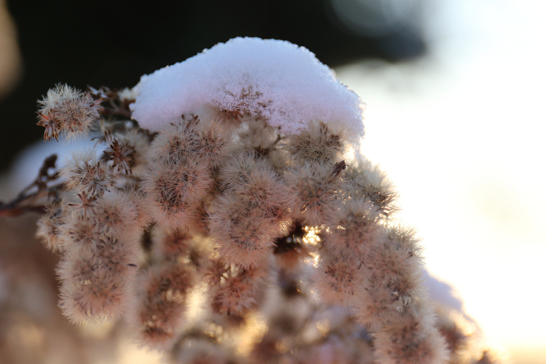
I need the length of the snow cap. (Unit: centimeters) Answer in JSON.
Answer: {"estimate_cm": 3.3}
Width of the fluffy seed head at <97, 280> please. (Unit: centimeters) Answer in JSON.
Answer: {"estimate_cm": 1.2}
